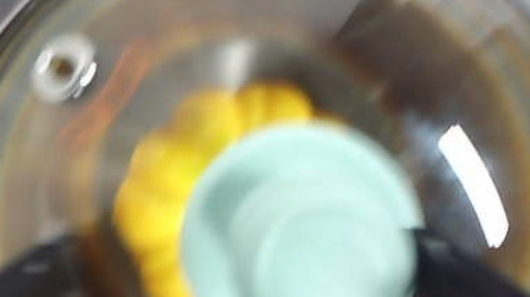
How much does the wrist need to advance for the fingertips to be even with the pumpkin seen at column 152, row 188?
Roughly 47 millimeters ahead of the tips.

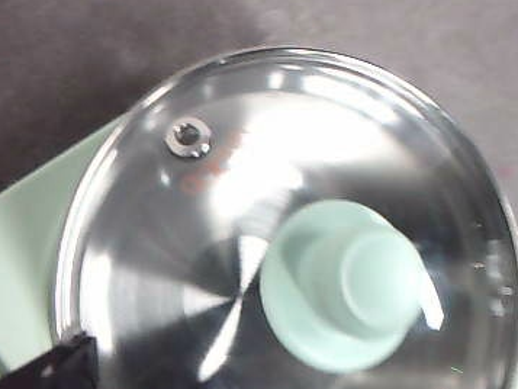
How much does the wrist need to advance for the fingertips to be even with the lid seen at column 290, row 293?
Roughly 56 millimeters ahead of the tips.

